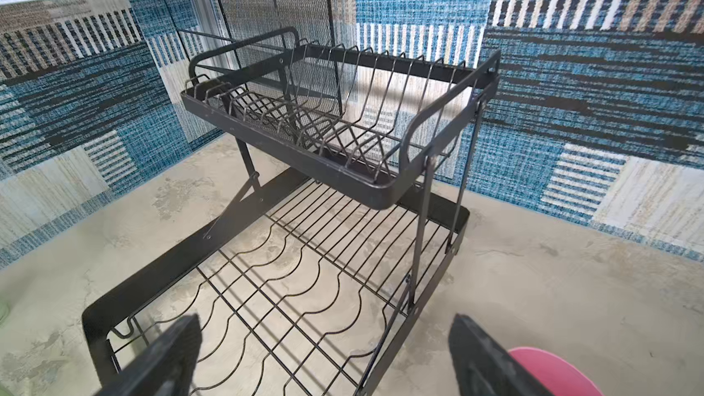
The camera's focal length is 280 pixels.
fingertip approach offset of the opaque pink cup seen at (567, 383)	6.0 cm
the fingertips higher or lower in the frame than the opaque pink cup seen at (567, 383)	higher
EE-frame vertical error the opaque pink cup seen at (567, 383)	down: 14.2 cm
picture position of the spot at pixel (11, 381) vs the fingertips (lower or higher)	lower
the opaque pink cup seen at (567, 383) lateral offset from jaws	right: 18.8 cm
